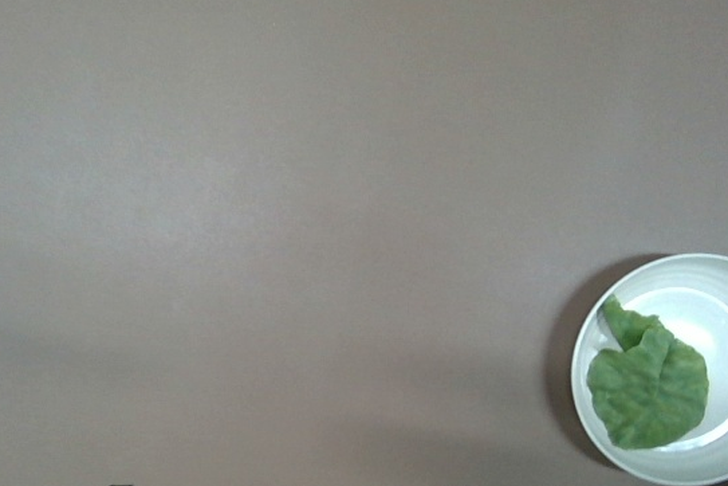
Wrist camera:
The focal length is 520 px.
how wide the crinkled green lettuce is?
=> 10.5 centimetres.
Estimate depth: the crinkled green lettuce.
=> 44.1 centimetres.
Give me the direct distance from the cream plate @ x=716, y=309 to the crinkled green lettuce @ x=646, y=385.
=> 9.1 centimetres.
